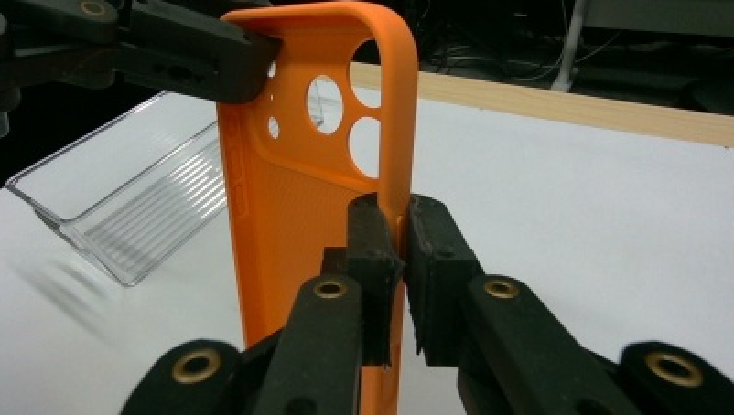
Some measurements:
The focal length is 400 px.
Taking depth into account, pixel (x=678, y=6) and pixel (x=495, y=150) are 139.4 cm apart.
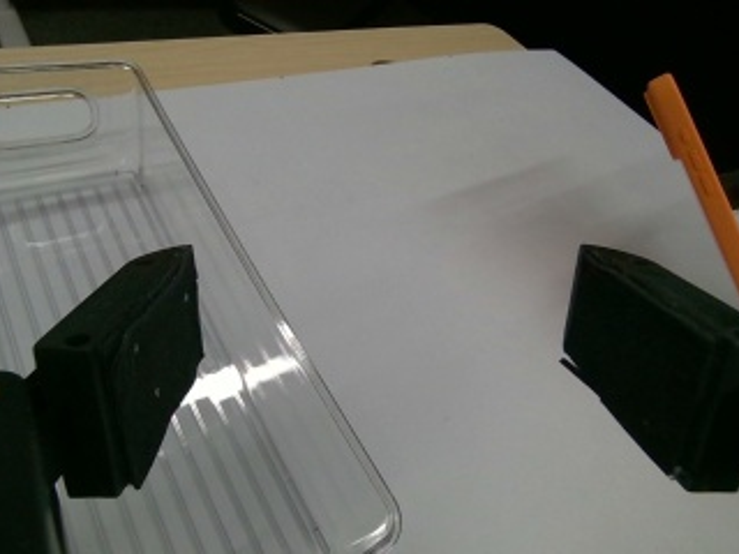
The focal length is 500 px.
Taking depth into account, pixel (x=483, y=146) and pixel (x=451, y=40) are 23.7 cm apart.
